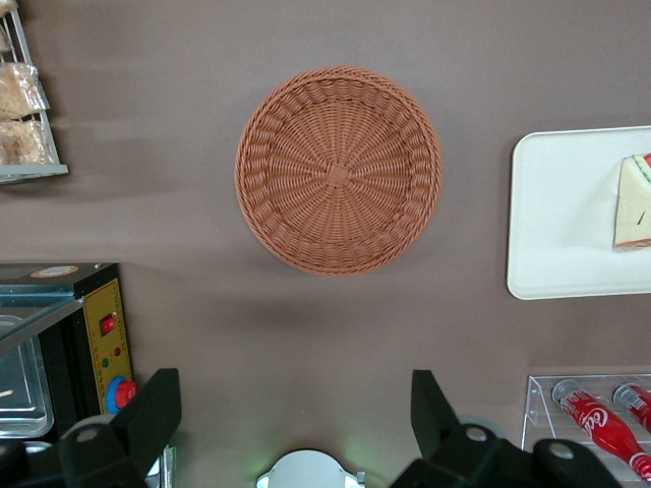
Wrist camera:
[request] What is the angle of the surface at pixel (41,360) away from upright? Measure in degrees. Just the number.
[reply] 62
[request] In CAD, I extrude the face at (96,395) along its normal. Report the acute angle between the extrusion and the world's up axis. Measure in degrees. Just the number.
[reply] 79
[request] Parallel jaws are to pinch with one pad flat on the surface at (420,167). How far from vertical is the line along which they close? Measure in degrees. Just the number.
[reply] 53
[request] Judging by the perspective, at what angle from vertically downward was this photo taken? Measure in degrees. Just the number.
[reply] 13
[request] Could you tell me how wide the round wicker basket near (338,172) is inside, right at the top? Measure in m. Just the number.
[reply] 0.274
